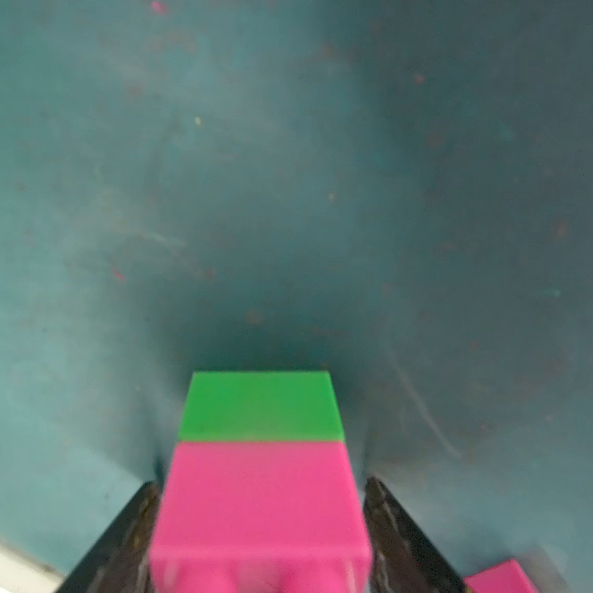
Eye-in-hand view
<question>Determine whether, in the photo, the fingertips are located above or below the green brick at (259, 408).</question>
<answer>below</answer>
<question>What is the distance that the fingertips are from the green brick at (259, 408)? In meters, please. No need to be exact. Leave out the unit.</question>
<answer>0.04</answer>
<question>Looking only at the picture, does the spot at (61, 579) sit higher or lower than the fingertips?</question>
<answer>lower</answer>
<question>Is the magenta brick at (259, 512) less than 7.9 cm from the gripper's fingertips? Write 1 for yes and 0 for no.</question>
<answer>1</answer>
